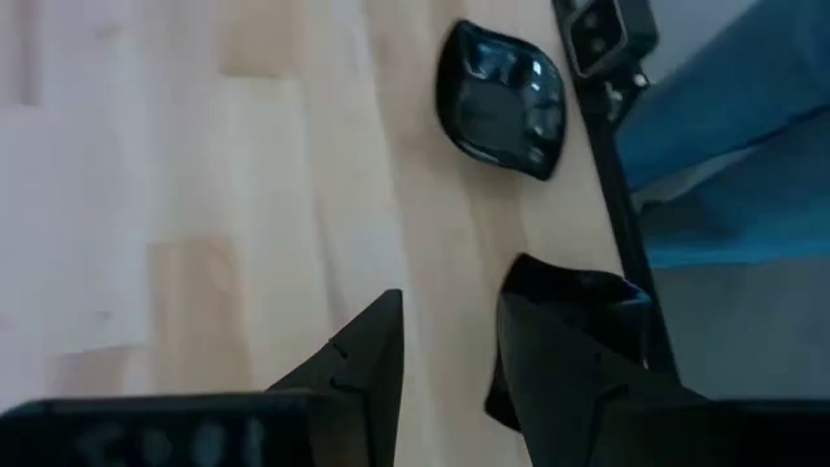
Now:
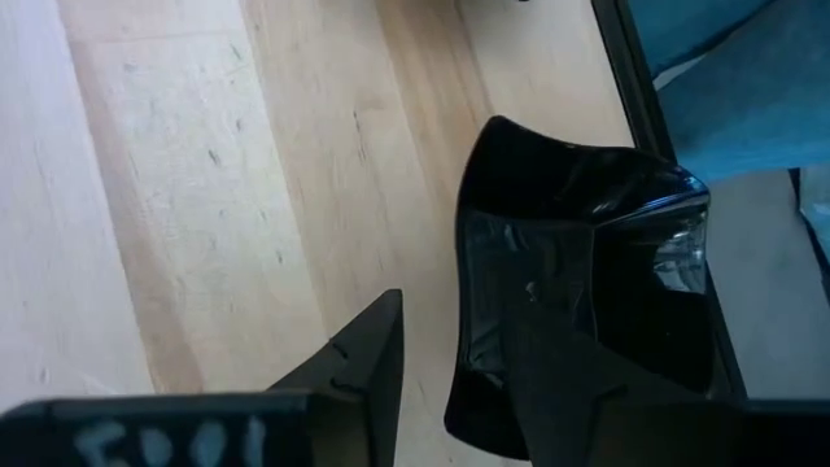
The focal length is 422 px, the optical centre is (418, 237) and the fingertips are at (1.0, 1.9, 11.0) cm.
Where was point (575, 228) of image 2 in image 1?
[573, 308]
